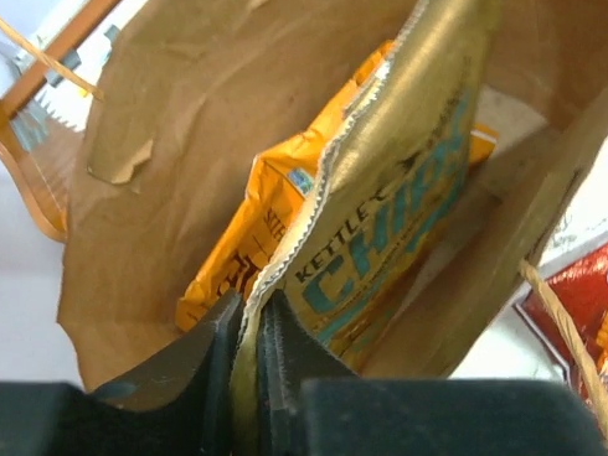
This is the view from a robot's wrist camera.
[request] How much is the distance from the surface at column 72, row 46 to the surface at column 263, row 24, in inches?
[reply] 8.0 in
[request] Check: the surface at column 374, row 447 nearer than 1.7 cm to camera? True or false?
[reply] False
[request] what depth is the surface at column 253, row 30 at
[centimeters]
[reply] 26.4 cm
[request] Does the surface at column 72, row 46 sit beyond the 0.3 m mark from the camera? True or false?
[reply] True
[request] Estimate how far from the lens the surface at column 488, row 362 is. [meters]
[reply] 0.406 m
